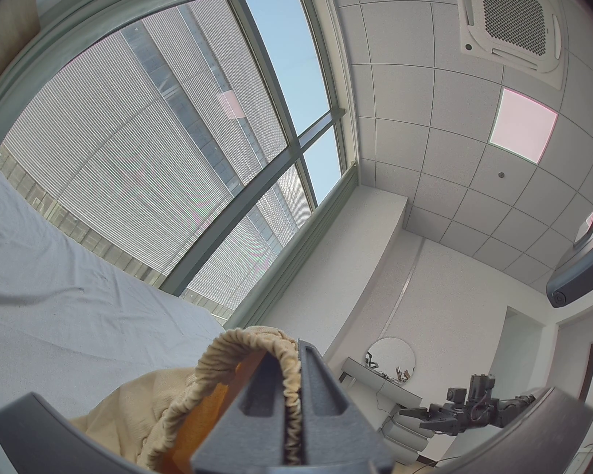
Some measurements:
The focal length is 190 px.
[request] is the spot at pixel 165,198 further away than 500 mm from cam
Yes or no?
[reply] yes
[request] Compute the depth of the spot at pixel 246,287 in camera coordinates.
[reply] approximately 182.5 cm
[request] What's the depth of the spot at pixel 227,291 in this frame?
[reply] approximately 162.9 cm
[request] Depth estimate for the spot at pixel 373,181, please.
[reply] approximately 267.5 cm
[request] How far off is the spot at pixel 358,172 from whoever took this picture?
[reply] approximately 270.1 cm
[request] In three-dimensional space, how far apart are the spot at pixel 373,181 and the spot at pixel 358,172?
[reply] approximately 26.3 cm
